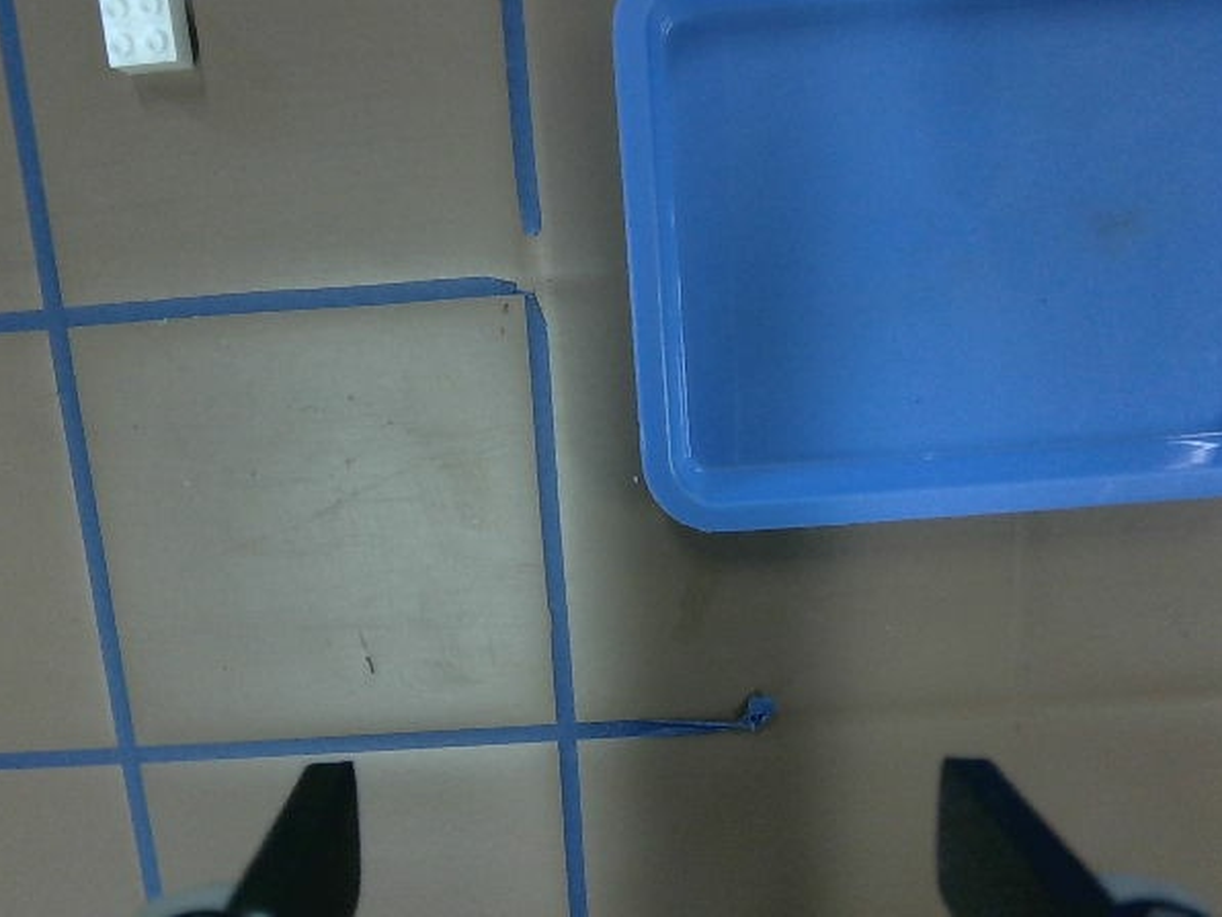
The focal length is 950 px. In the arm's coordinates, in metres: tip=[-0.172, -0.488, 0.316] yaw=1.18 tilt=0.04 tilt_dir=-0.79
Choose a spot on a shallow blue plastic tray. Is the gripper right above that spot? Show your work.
Shallow blue plastic tray: at (927, 179)
Where the gripper would land: (618, 446)
Gap right in the picture ~ 0.148 m
Gap up in the picture ~ 0.128 m
Picture right, in the arm's axes = (cos(yaw), sin(yaw)) = (cos(1.18), sin(1.18)) = (0.381, 0.925)
Picture up, in the arm's axes = (-sin(yaw), cos(yaw)) = (-0.925, 0.381)
Move = gap right * picture right + gap up * picture up = 0.148 * (0.381, 0.925) + 0.128 * (-0.925, 0.381) = (-0.062, 0.186) m
New position = tip + move = (-0.172, -0.488) + (-0.062, 0.186) = (-0.234, -0.302) m
Length of the move = sqrt((-0.062)**2 + 0.186**2) = 0.196 m
Lined up (within 0.02 m)? 0.196 >= 0.02, so no
